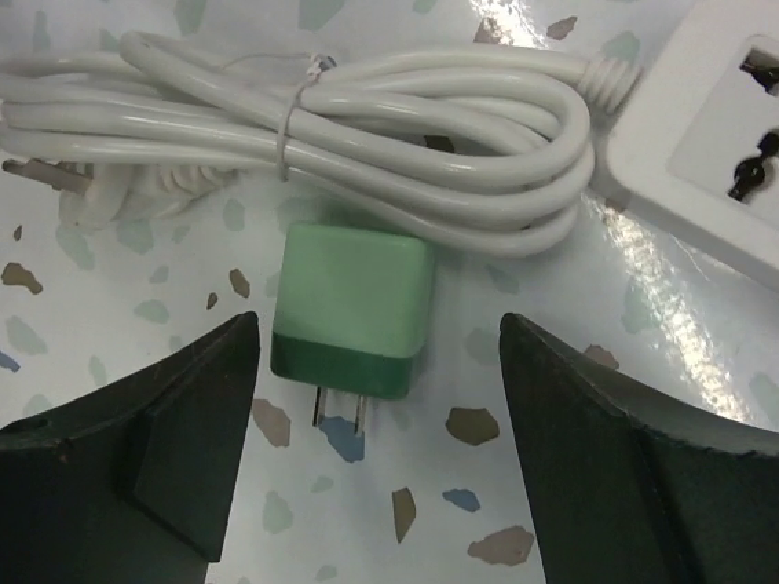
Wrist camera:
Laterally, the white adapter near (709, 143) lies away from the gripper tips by 7.3 cm right.
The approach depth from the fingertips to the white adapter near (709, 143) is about 1.4 cm.
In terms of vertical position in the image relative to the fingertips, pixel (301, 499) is further down.
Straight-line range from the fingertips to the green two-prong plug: 0.9 cm.
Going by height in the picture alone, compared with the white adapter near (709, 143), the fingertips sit lower.
